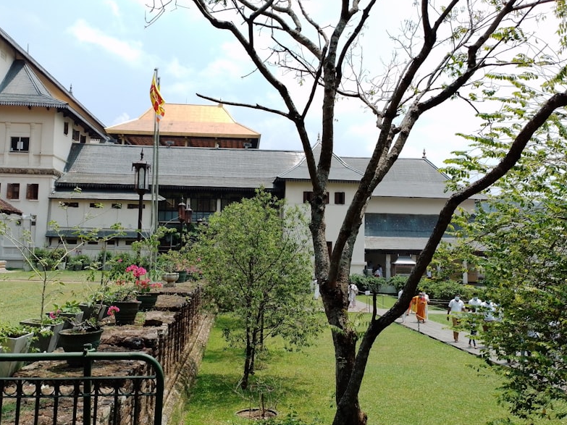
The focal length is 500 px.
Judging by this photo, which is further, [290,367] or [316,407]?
[290,367]

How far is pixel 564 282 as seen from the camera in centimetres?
452

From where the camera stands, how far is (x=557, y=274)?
4582 mm

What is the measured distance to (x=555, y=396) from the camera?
4.07m

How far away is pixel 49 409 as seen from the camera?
3.67 m

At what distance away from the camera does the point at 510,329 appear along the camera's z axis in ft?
15.2

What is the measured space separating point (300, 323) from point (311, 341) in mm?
2972

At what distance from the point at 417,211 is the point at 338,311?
30.0m

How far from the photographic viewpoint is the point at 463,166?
612 cm

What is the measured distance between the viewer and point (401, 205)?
3305 cm

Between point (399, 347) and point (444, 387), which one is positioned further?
point (399, 347)

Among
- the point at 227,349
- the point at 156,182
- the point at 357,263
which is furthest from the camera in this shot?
the point at 357,263

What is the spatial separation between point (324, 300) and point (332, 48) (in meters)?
2.16

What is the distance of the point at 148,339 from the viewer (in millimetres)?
5326

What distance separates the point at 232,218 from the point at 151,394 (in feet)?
20.8

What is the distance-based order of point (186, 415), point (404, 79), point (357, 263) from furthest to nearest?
point (357, 263), point (186, 415), point (404, 79)

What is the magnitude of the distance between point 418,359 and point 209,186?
70.8 ft

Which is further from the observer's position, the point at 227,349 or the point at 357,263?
the point at 357,263

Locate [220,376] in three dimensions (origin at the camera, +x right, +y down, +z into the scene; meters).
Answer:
(-1.19, 3.09, 9.41)

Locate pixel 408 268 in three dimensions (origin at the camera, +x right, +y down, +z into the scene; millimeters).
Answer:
(6660, 2964, 26749)

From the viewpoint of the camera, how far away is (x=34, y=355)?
3034 millimetres

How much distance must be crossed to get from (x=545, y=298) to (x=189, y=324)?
7.10m

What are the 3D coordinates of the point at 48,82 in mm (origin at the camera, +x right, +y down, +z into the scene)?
(-17656, -9751, 37112)
